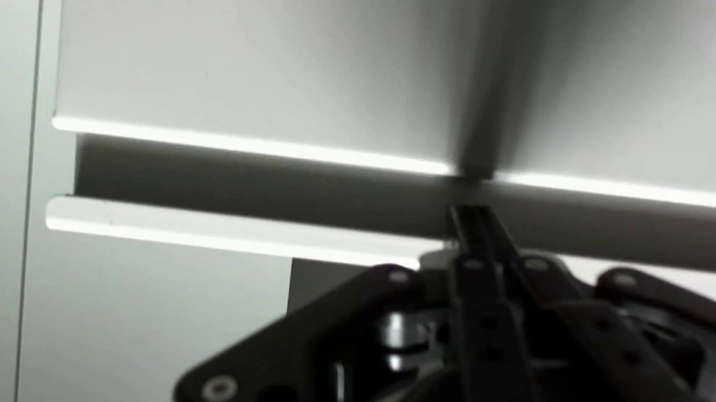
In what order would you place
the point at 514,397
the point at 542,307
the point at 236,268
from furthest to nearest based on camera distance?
the point at 236,268, the point at 542,307, the point at 514,397

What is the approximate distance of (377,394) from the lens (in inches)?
4.64

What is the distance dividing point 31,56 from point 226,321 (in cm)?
43.9

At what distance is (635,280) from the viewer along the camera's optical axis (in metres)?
0.118

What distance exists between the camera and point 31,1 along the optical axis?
0.707 meters

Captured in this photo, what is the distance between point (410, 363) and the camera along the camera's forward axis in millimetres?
124

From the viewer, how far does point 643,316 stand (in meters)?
0.112

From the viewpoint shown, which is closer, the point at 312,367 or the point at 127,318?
the point at 312,367

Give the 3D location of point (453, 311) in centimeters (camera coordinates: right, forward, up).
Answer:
(1.8, 10.2, -2.1)

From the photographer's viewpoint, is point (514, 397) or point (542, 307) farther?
point (542, 307)

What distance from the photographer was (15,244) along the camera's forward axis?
0.754m

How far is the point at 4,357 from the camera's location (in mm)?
786

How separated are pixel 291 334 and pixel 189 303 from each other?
27.93 inches

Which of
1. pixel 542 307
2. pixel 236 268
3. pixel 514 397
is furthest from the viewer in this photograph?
pixel 236 268

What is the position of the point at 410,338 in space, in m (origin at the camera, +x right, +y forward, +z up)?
(0.012, 0.123, -0.031)

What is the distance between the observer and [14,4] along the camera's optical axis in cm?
70.7

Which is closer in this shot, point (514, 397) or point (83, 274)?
point (514, 397)

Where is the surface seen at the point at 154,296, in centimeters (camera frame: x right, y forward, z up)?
(-28.7, 76.3, -13.5)

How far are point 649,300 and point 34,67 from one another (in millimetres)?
800

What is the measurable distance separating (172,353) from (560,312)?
76.6 centimetres

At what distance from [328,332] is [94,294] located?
765mm

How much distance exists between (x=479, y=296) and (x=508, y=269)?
0.084 ft

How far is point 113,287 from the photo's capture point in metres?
0.762
